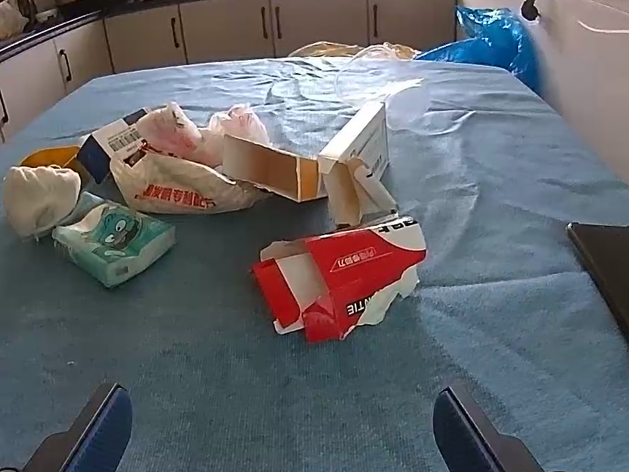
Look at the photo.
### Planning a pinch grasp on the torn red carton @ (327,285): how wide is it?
4.9 centimeters

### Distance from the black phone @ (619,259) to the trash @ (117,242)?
34.1 centimeters

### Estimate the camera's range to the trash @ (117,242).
26.8 centimeters

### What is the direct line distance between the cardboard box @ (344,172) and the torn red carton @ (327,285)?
8.9 centimeters

